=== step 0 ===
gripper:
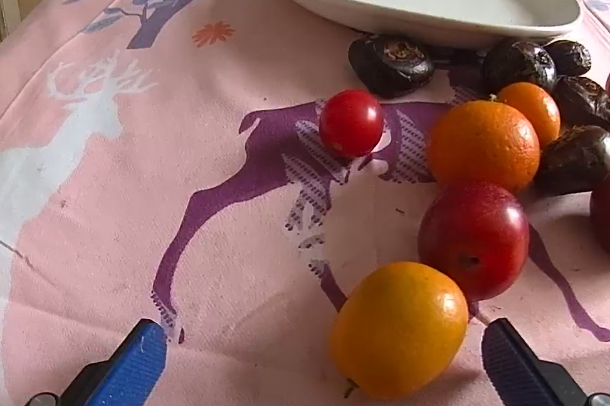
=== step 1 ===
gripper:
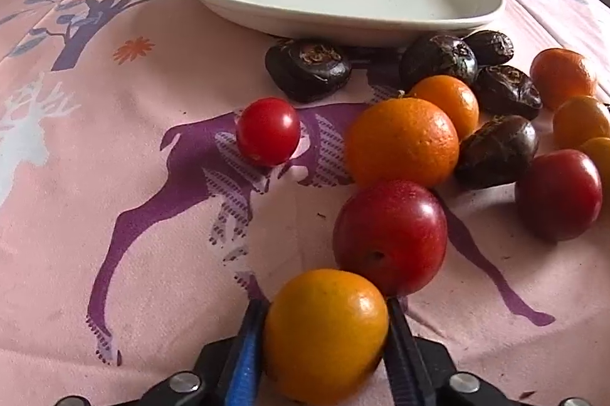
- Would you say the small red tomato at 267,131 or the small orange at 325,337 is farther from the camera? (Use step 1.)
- the small red tomato
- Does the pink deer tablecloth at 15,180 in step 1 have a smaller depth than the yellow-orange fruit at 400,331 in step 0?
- no
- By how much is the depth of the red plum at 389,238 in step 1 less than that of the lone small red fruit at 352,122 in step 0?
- 1.6 inches
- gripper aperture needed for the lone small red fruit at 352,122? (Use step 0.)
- 1.2 inches
